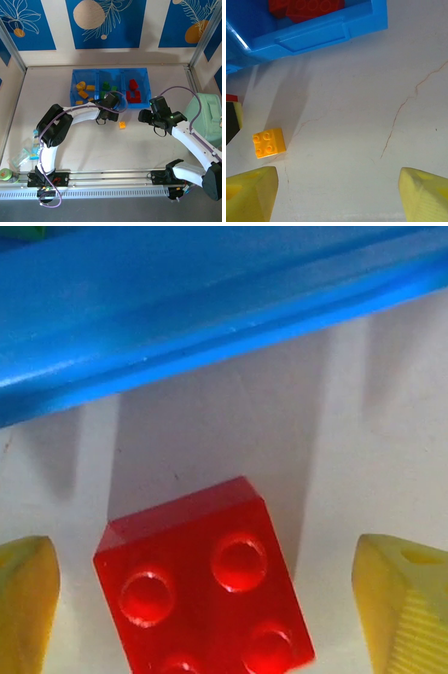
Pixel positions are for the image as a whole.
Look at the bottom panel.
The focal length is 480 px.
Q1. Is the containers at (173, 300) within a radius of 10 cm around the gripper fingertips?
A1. yep

